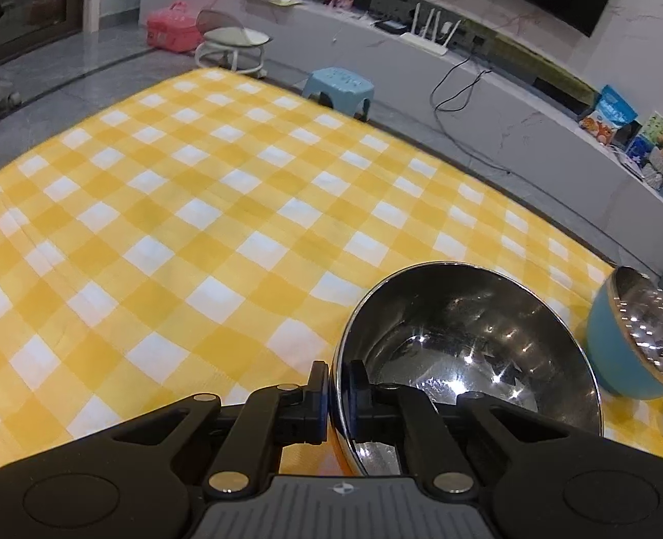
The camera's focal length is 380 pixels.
Operator: What's the depth to the point at (374, 238)? Give it in inches. Answer in JSON.
Robot: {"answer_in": 12.6}
Operator: How far is the point at (535, 123) from where the picture was taken? Give it in inches. Answer in JSON.
Robot: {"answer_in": 48.9}
Operator: What distance is the point at (249, 197) from the camera at? Give it in inches. Answer in JSON.
Robot: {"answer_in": 12.4}
Operator: how far away is the point at (633, 118) from the camera in this shot
Give it in inches. Answer in JSON.
Robot: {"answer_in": 45.5}
Operator: What depth does the camera see the point at (433, 438) at? Give it in inches. Answer in JSON.
Robot: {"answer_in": 2.9}
Operator: The point at (559, 312) is how far from the camera? Give it in inches. Answer in JSON.
Robot: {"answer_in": 12.5}
Operator: the depth at the point at (540, 109)? Give it in inches. Answer in JSON.
Robot: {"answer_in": 48.1}
